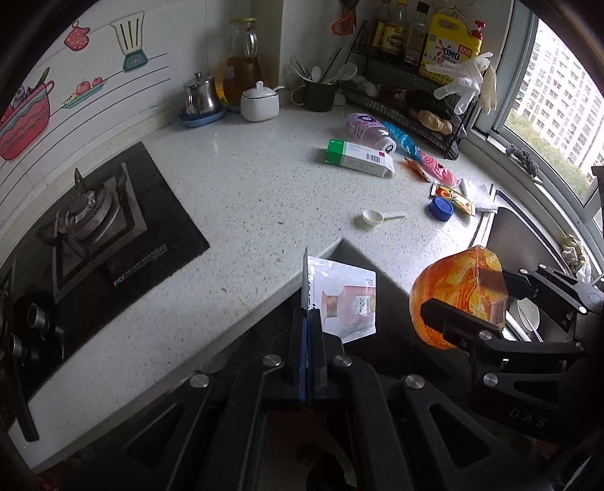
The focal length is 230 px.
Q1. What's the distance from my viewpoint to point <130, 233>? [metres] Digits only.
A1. 0.260

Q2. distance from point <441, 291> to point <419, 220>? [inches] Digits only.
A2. 9.5

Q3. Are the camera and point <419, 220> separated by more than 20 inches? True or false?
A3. False

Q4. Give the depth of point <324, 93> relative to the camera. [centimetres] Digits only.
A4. 48.6

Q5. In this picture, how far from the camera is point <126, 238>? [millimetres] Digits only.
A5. 254

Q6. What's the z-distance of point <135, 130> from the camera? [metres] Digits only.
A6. 0.410

